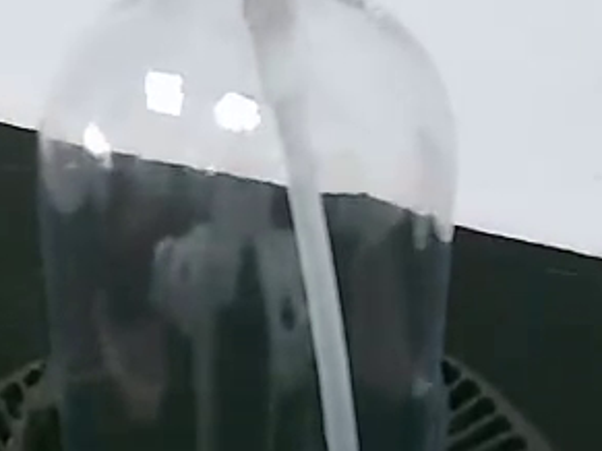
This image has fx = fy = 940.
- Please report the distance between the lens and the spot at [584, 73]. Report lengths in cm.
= 29
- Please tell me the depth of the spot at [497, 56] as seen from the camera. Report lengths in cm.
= 30
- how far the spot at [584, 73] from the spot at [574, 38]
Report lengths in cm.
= 1
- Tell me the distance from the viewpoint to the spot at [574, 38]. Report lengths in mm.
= 284
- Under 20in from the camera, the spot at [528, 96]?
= Yep
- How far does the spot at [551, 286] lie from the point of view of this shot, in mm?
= 258
